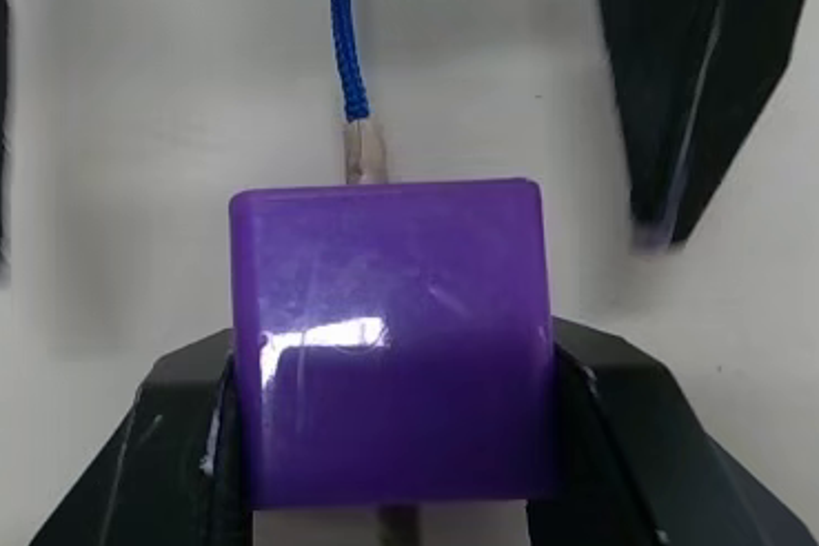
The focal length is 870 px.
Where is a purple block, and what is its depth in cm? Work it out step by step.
Pixel: (391, 302)
Edge pixels: (235, 350), (552, 338)
Span in the image = √((552 − 235)² + (350 − 338)²) = 317 px
Physical span ≈ 2.9 cm
Distance = focal length × physical span ÷ span in the image = 870 × 2.9 ÷ 317 = 8.0 cm
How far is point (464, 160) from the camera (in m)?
0.11
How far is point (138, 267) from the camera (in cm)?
10.8
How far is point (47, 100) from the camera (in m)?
0.12
